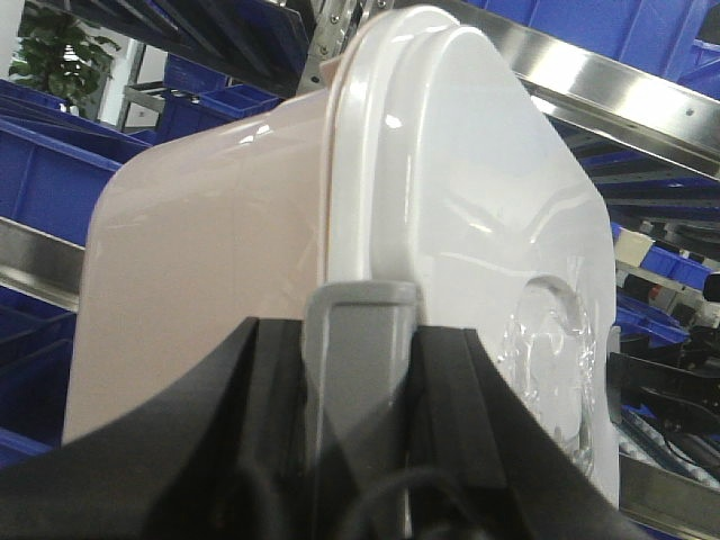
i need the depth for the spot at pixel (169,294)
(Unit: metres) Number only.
0.168
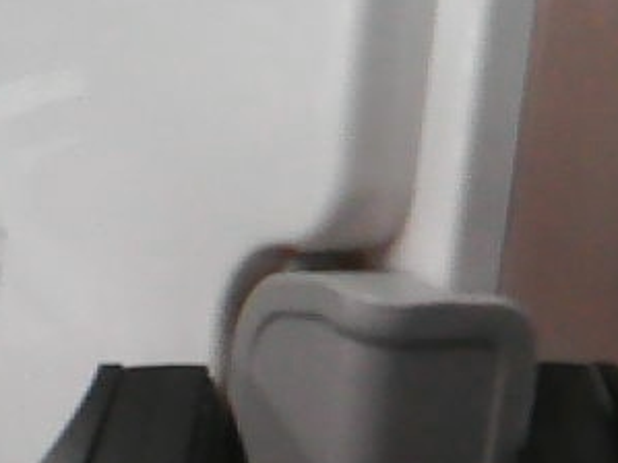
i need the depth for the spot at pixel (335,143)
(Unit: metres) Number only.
0.109
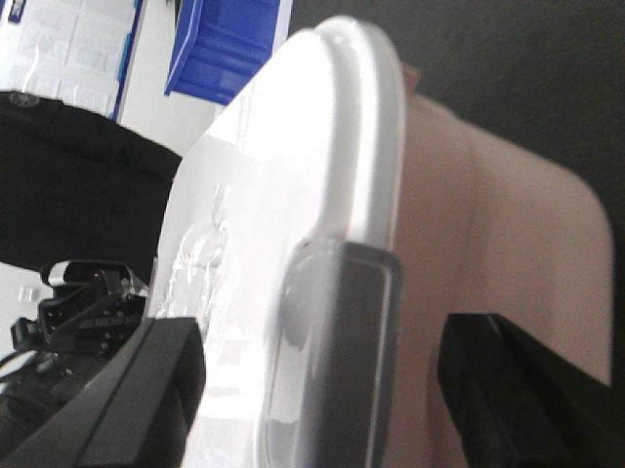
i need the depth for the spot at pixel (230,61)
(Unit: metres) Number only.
0.931
